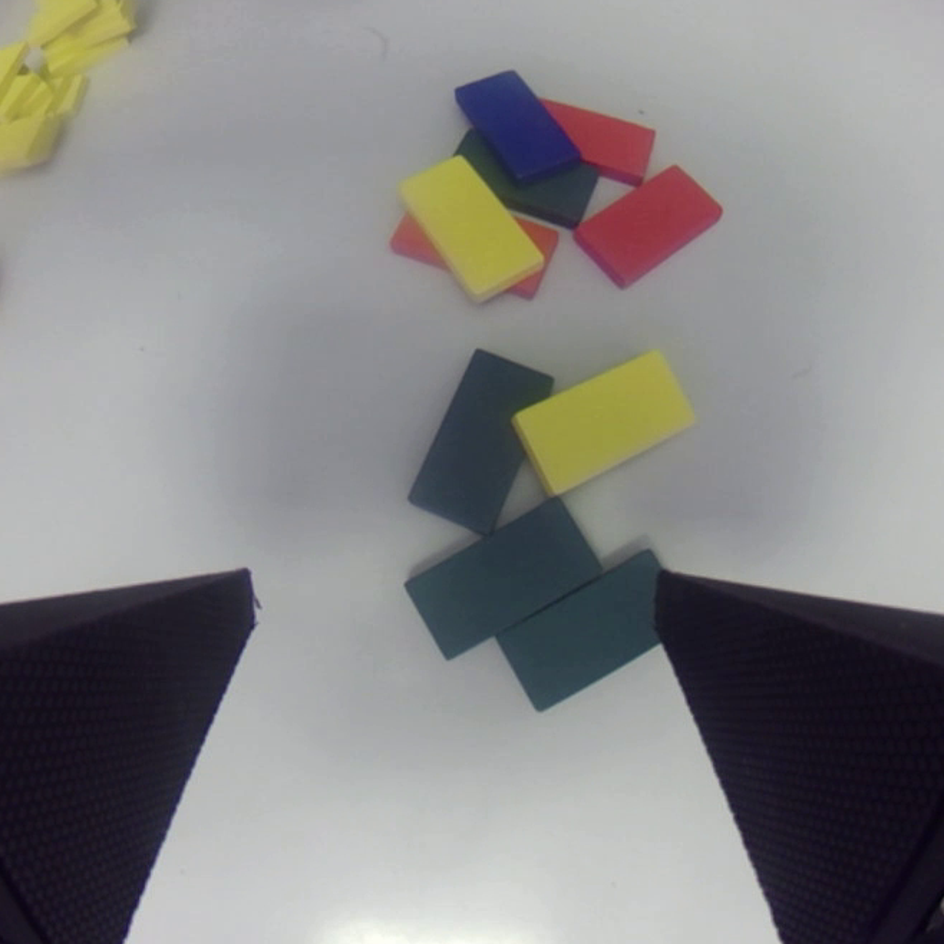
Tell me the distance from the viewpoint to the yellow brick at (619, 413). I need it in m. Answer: About 0.155 m.
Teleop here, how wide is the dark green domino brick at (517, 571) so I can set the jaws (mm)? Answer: About 21 mm.
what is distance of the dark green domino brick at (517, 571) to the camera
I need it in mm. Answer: About 148 mm.
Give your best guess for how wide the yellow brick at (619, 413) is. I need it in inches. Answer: About 0.8 in.
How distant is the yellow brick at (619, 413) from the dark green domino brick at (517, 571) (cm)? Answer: About 4.5 cm.
